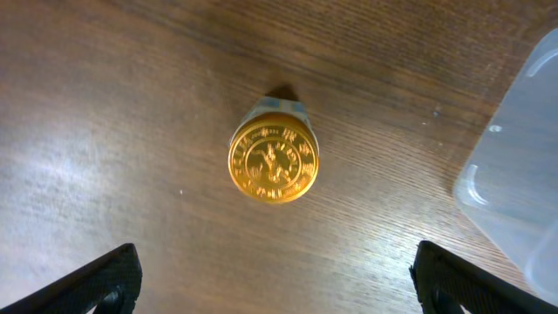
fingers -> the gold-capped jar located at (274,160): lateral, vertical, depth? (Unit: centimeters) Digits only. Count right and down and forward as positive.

(-0.2, -1.8, 3.6)

